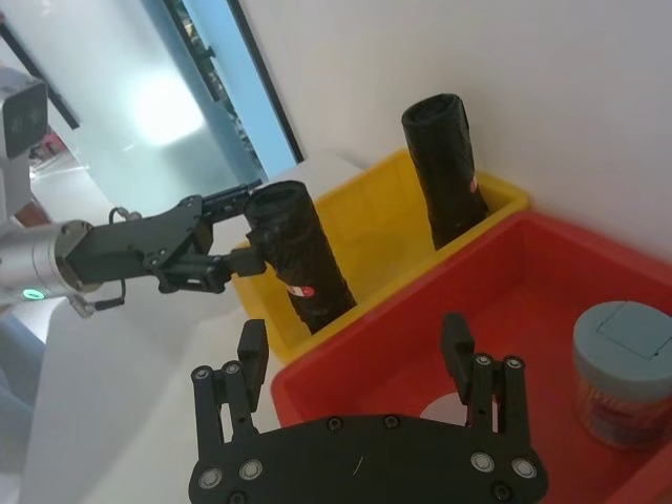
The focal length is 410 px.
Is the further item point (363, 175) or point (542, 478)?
point (363, 175)

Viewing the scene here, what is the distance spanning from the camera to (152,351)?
0.461 metres

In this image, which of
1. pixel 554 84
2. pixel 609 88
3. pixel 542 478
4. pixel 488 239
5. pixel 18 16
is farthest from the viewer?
pixel 18 16

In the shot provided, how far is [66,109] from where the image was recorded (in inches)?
74.64

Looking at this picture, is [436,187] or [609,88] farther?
[436,187]

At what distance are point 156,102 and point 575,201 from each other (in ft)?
6.455

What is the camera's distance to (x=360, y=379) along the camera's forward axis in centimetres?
31.5

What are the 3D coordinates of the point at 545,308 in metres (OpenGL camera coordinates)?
(0.167, -0.045, -0.330)

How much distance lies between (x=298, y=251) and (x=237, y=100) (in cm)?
117.3

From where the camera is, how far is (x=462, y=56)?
0.337 metres

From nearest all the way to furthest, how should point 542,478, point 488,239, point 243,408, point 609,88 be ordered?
point 542,478 → point 243,408 → point 609,88 → point 488,239

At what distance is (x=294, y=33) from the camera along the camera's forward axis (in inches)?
23.97

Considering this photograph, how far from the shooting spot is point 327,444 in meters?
0.109

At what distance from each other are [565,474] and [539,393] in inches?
2.19

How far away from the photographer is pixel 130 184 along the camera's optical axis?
2.183m

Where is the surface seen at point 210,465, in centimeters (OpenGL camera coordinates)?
(-3.3, -5.5, -10.6)

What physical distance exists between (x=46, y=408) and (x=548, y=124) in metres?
0.572

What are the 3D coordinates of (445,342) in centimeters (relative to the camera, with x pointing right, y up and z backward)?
(4.3, -3.7, -16.6)

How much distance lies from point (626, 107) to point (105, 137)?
2239mm

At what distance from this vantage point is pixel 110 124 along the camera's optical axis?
195.3 centimetres

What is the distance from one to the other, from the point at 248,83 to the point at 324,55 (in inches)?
23.44

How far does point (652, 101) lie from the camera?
8.98 inches

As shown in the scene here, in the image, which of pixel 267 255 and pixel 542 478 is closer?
pixel 542 478
